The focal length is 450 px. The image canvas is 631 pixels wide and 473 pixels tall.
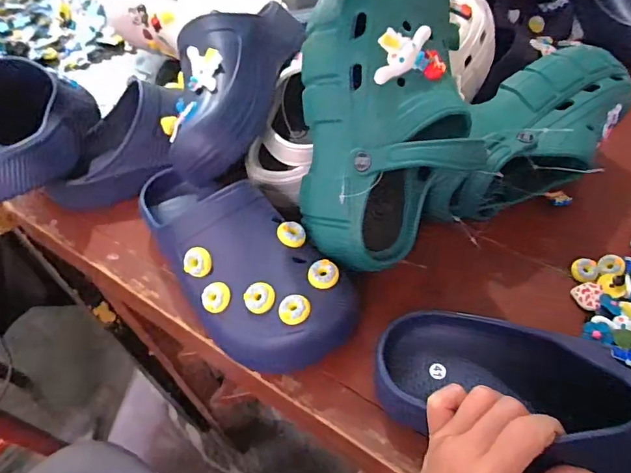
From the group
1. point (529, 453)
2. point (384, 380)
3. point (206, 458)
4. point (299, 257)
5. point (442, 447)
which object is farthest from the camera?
point (206, 458)

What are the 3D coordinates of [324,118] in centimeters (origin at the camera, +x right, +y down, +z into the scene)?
(1.0, -9.5, 38.0)

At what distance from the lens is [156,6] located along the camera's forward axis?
2.168 feet

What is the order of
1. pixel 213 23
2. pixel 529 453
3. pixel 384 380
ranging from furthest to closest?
pixel 213 23
pixel 384 380
pixel 529 453

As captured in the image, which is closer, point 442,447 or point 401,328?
point 442,447

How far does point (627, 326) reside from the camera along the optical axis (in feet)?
1.143

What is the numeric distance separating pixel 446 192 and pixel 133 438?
1.162 m

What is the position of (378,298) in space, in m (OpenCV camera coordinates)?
(0.060, 0.058, 0.412)

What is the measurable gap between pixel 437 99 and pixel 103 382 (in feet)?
4.288

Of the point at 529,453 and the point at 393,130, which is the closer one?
the point at 529,453

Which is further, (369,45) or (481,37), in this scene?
(481,37)

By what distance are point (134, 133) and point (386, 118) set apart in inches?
11.58

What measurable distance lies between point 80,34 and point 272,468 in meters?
0.971

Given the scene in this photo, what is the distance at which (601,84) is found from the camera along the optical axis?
0.427 meters

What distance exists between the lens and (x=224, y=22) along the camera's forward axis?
1.542 ft

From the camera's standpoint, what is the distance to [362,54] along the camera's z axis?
0.355 metres

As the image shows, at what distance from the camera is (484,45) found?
0.499 meters

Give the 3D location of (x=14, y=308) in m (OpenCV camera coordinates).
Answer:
(-0.531, 0.133, 0.874)

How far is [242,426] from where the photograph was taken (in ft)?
3.680

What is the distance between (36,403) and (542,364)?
54.18 inches

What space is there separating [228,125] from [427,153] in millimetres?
171

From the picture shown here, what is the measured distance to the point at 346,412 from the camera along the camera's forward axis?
0.345 metres

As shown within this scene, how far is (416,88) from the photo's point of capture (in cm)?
35.4
